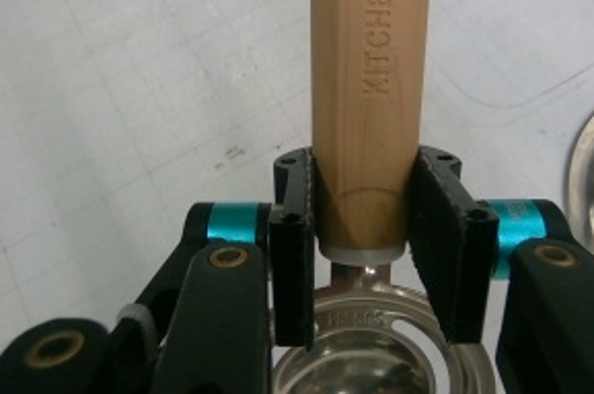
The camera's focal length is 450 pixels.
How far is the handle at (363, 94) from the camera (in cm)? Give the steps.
Real size ≈ 2.2 cm
Opposite edges: (313, 94), (420, 94)
Size in pixels = 420 - 313 = 107 px
Distance = focal length * real size / size in pixels = 450 * 2.2 / 107 = 9.3 cm
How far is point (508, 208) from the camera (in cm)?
8.2
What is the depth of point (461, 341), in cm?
8.2
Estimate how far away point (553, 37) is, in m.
0.233
